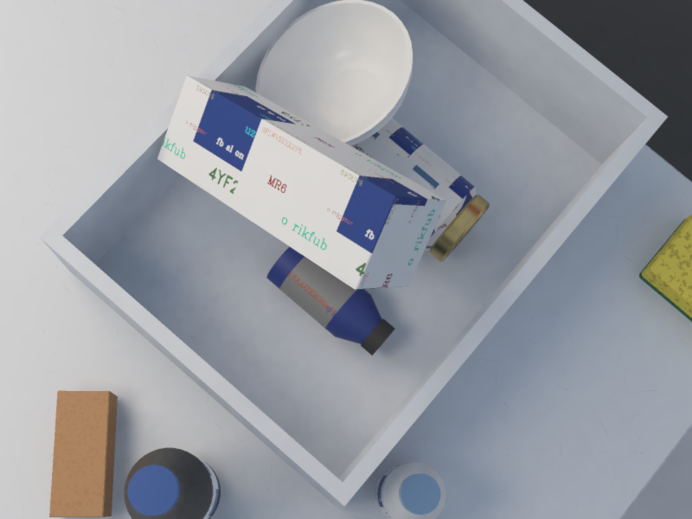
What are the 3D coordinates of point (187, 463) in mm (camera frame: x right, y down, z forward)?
(-108, 139, 694)

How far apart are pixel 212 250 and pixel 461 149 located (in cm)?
24.2

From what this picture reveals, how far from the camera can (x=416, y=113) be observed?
929 mm

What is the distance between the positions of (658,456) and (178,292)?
0.436m

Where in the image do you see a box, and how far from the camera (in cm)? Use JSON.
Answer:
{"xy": [301, 184], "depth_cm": 71.1}

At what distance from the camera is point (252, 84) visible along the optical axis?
88.6 centimetres

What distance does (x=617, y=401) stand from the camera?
88.4cm

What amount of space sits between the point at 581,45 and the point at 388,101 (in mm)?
638

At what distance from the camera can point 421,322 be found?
88.5cm

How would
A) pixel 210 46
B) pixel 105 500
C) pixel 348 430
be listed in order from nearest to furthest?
pixel 105 500 → pixel 348 430 → pixel 210 46

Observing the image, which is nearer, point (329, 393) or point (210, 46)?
point (329, 393)

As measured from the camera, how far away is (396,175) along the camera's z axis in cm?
73.3

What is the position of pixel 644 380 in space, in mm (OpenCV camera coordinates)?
(261, 105, 891)

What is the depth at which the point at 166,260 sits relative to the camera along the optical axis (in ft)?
2.891

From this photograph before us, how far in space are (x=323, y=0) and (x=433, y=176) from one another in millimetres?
186

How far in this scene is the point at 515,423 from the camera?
0.874 metres

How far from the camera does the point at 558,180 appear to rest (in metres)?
0.924

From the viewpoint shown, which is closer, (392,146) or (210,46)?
(392,146)
